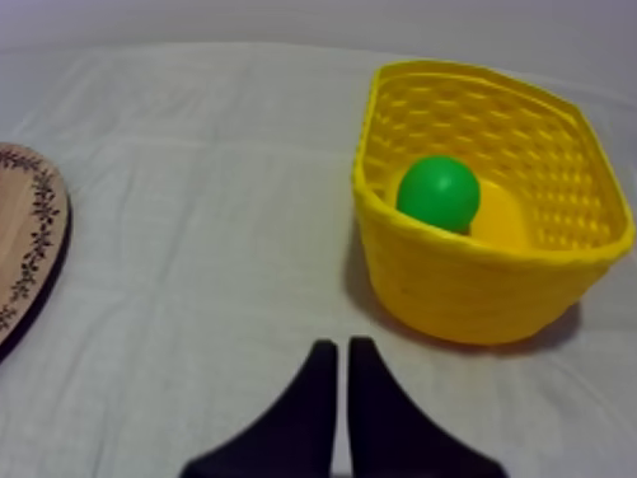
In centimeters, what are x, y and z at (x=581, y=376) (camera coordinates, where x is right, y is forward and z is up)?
(18.1, 29.9, -9.7)

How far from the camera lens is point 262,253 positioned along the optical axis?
36.1 cm

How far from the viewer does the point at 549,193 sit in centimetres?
38.4

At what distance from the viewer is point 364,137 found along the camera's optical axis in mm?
291

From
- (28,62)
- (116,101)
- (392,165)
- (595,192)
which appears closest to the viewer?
(595,192)

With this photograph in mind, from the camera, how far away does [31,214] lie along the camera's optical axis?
361mm

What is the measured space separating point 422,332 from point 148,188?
25.3cm

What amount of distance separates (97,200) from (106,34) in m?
0.339

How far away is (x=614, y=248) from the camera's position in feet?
0.794

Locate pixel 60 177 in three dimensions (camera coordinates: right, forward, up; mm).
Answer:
(-225, 387, 53)

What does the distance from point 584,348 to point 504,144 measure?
0.642ft

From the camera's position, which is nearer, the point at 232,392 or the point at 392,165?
the point at 232,392

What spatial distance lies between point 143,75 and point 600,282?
53.6 cm

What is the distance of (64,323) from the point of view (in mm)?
303

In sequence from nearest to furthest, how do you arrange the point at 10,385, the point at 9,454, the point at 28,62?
the point at 9,454
the point at 10,385
the point at 28,62

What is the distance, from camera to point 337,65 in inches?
23.03

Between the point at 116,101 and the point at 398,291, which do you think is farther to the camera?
the point at 116,101

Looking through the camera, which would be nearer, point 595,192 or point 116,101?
point 595,192

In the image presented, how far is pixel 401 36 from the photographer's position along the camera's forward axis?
0.594m

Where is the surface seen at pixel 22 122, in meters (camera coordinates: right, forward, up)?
(-0.332, 0.469, 0.128)

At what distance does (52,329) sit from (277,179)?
223 millimetres

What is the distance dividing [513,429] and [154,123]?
0.420 metres

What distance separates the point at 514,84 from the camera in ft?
1.248
